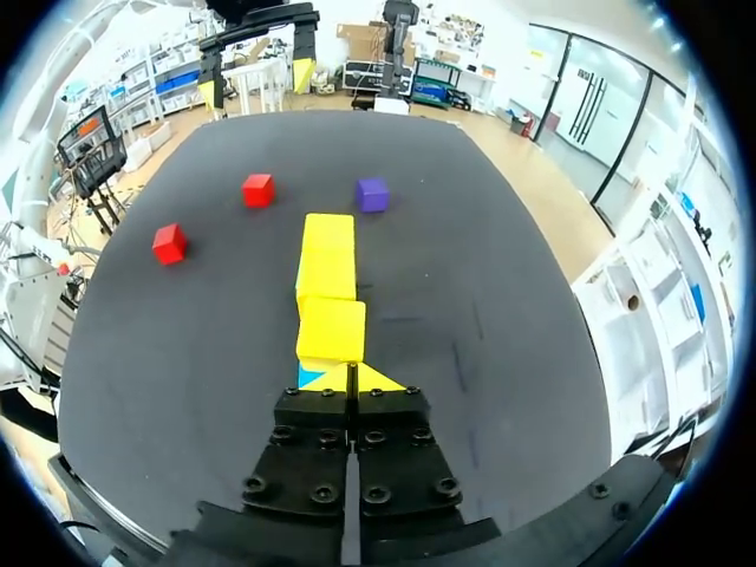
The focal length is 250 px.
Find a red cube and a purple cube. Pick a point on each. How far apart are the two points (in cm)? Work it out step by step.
Red cube: at (169, 247), depth: about 20.8 cm
Purple cube: at (371, 189), depth: about 27.3 cm
Difference in the image plane: about 22.7 cm
Depth difference = 27.3 - 20.8 = 6.5 cm
Straight-line distance = sqrt(difference in the image plane^2 + depth difference^2) = sqrt(22.7^2 + 6.5^2) = 23.6 cm
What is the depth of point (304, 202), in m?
0.294
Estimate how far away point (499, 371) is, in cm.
19.2
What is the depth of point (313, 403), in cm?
7.1
